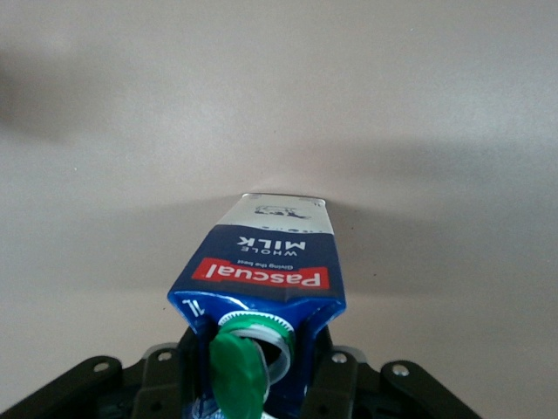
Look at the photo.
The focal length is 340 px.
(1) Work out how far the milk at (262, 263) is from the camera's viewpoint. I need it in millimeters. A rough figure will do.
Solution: 151 millimetres
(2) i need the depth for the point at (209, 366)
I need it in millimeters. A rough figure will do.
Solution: 124 millimetres
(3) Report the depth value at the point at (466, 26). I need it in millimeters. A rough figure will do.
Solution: 277 millimetres
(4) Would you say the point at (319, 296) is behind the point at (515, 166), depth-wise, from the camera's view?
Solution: No
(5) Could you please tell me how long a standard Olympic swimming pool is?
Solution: A standard Olympic swimming pool is 50 metres long.
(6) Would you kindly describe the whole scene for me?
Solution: A blue and white Pascual whole milk carton appears upside down in the lower middle of the view, with its green cap flipped open towards the camera. Black gripper parts with visible screws reach in from the bottom edge on both sides of it. The background is a plain greyish-beige surface with soft shadows.
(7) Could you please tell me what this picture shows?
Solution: It shows an open one-litre carton of Pascual whole milk between the black jaws of a gripper, in front of a plain pale surface.
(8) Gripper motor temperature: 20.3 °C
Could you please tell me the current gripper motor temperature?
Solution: 20.3 °C
